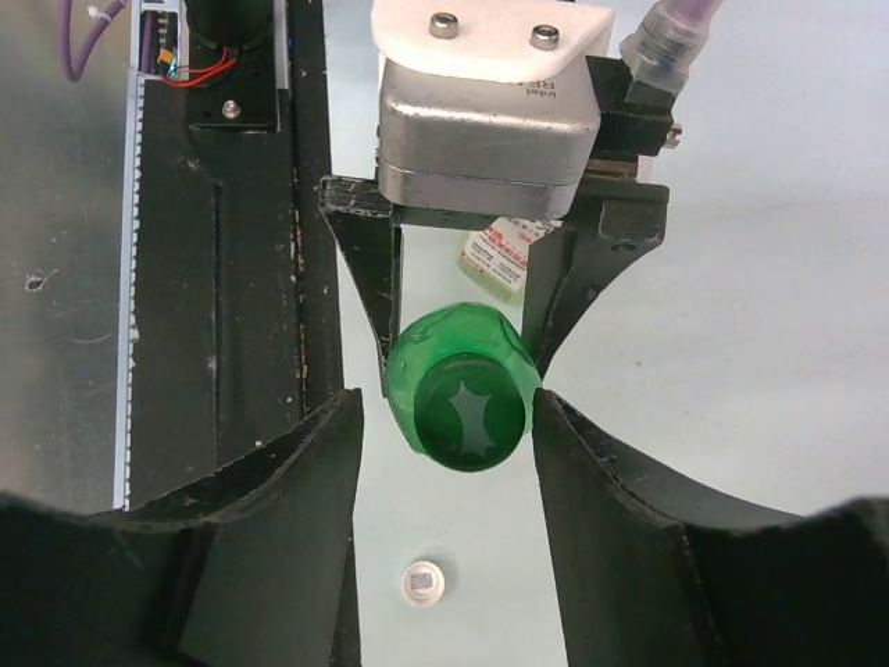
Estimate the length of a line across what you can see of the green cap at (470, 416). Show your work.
Real size ≈ 3.1 cm
Endpoints: (470, 353), (470, 470)
Apparent size = 470 − 353 = 117 px
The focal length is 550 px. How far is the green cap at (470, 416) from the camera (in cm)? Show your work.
Depth = focal length × real size ÷ apparent size = 550 × 3.1 ÷ 117 = 14.6 cm
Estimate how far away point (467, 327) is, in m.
0.190
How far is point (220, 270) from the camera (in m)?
0.422
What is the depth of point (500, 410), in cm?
14.5
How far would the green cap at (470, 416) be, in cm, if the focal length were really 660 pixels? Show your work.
Depth = focal length × real size ÷ apparent size = 660 × 3.1 ÷ 117 = 17.5 cm
